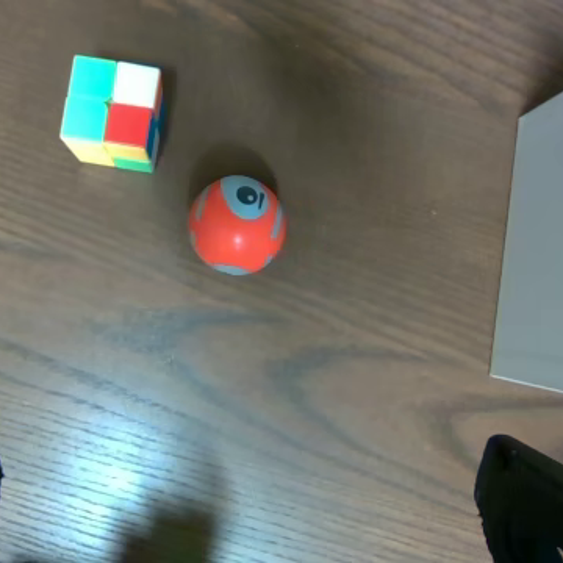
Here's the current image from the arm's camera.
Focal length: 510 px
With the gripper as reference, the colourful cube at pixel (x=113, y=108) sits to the left.
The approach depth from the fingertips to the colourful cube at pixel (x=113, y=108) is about 23.1 cm.
